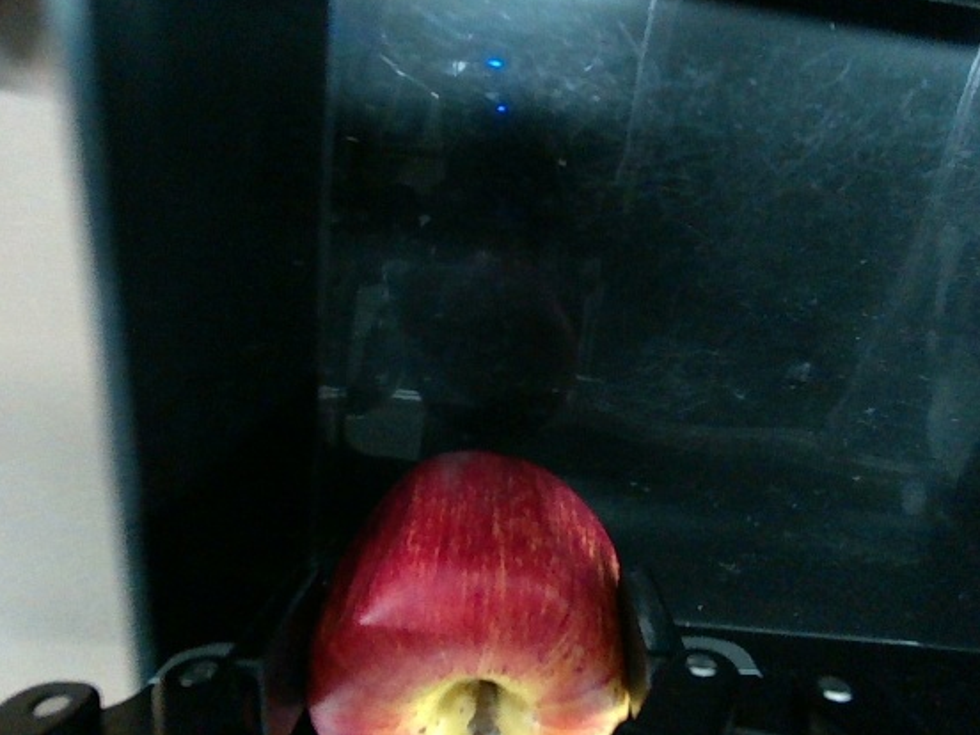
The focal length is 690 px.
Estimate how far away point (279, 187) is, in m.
0.16
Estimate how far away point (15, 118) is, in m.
0.18
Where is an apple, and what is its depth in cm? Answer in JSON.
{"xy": [467, 638], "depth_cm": 12.4}
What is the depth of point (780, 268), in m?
0.20
